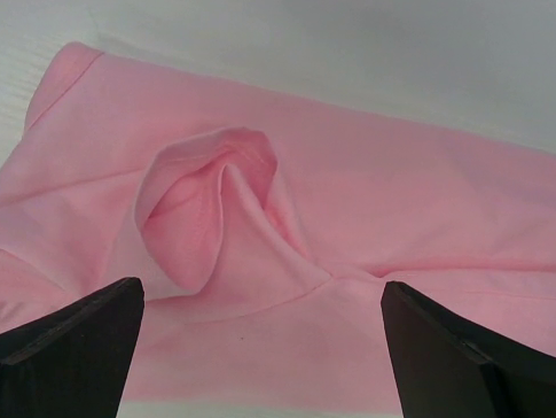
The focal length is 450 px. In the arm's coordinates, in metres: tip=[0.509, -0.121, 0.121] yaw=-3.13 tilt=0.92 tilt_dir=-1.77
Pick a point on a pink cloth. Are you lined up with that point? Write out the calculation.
Pink cloth: pixel (264, 211)
Where the gripper would land if lowered straight down: (228, 274)
Error right in the image: about 0.017 m
Error up in the image: about 0.031 m
Image right, in the arm's axes = (cos(yaw), sin(yaw)) = (cos(-3.13), sin(-3.13)) = (-1.000, -0.012)
Image up, in the arm's axes = (-sin(yaw), cos(yaw)) = (0.012, -1.000)
Move = error right * image right + error up * image up = 0.017 * (-1.000, -0.012) + 0.031 * (0.012, -1.000) = (-0.017, -0.031) m
Target = tip + move = (0.509, -0.121) + (-0.017, -0.031) = (0.492, -0.152) m
Length of the move = sqrt((-0.017)^2 + (-0.031)^2) = 0.035 m
Lined up (within 0.02 m)? 0.035 >= 0.02, so no
